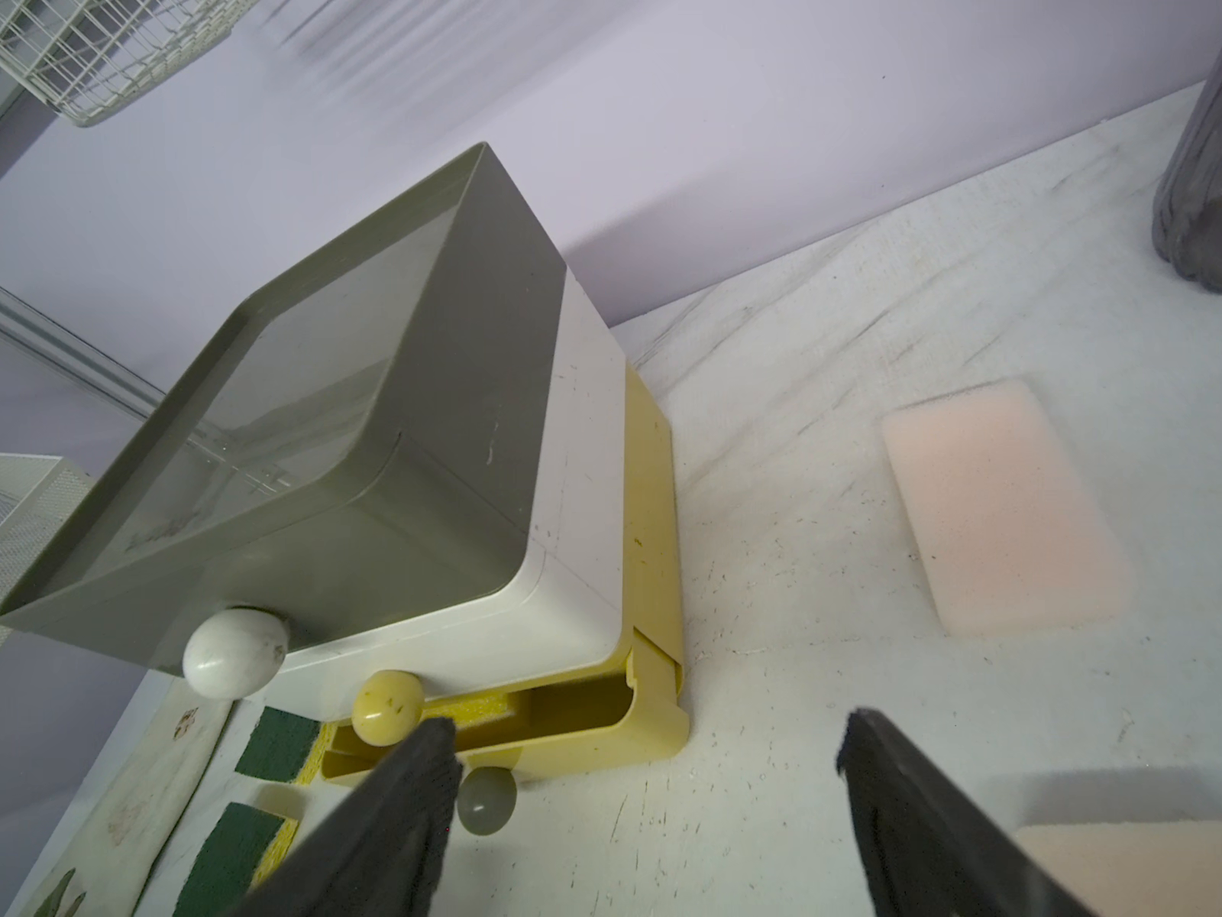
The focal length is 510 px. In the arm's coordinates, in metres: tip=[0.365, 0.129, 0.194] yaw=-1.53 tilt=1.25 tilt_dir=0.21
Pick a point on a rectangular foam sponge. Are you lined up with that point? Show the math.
Rectangular foam sponge: at (1017, 542)
Spot straight below the gripper: (847, 864)
Offset right in the image ≈ 0.103 m
Offset up in the image ≈ 0.100 m
Image right, in the arm's axes = (cos(yaw), sin(yaw)) = (cos(-1.53), sin(-1.53)) = (0.041, -0.999)
Image up, in the arm's axes = (-sin(yaw), cos(yaw)) = (0.999, 0.041)
Move = offset right * image right + offset up * image up = 0.103 * (0.041, -0.999) + 0.100 * (0.999, 0.041) = (0.104, -0.099) m
Goal = tip + move = (0.365, 0.129) + (0.104, -0.099) = (0.469, 0.030) m
Distance to move = sqrt(0.104^2 + (-0.099)^2) = 0.144 m
Lined up (within 0.02 m)? 0.144 >= 0.02, so no
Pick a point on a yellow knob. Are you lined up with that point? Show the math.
Yellow knob: at (391, 695)
Spot straight below the gripper: (847, 864)
Offset right in the image ≈ -0.153 m
Offset up in the image ≈ 0.048 m
Image right, in the arm's axes = (cos(yaw), sin(yaw)) = (cos(-1.53), sin(-1.53)) = (0.041, -0.999)
Image up, in the arm's axes = (-sin(yaw), cos(yaw)) = (0.999, 0.041)
Move = offset right * image right + offset up * image up = -0.153 * (0.041, -0.999) + 0.048 * (0.999, 0.041) = (0.042, 0.155) m
Goal = tip + move = (0.365, 0.129) + (0.042, 0.155) = (0.407, 0.284) m
Distance to move = sqrt(0.042^2 + 0.155^2) = 0.161 m
Lined up (within 0.02 m)? 0.161 >= 0.02, so no
